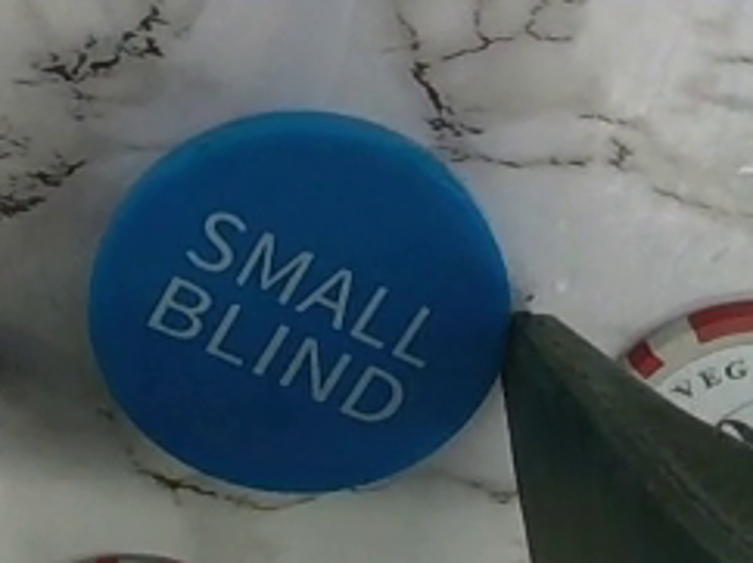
Does the blue disc measure less than 4in from side to side?
yes
